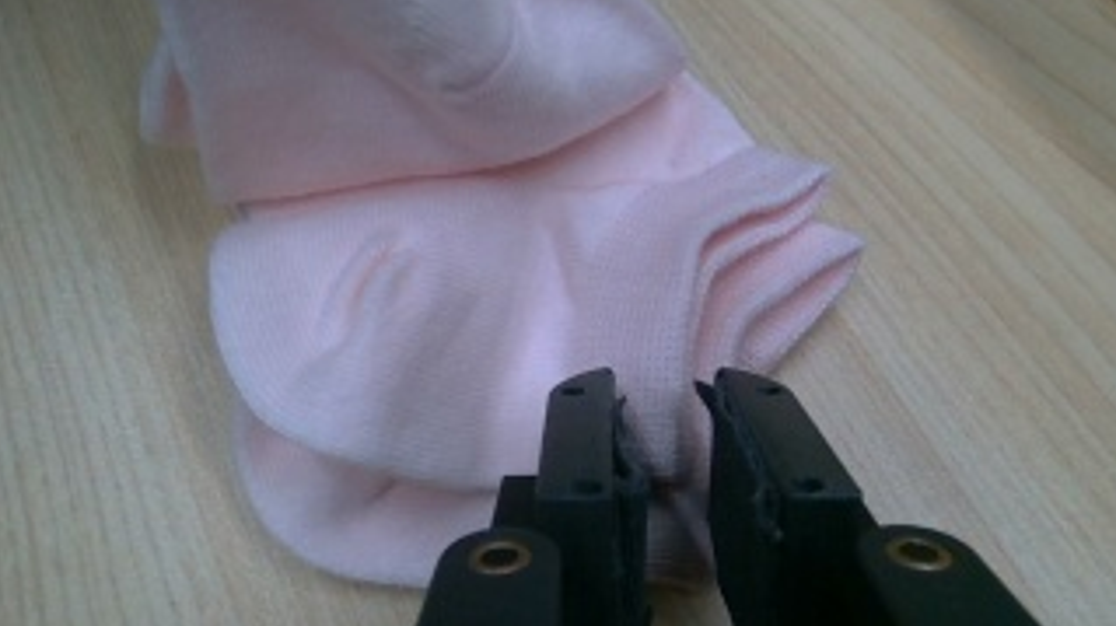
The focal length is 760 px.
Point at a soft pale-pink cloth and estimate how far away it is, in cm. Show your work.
Location: (537, 232)
Endpoints: (211, 272), (848, 272)
Size in the image = 848 − 211 = 637 px
Real size ≈ 8.8 cm
Distance = focal length × real size ÷ size in the image = 760 × 8.8 ÷ 637 = 10.5 cm
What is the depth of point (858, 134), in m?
0.148
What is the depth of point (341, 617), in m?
0.104
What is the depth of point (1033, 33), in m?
0.163
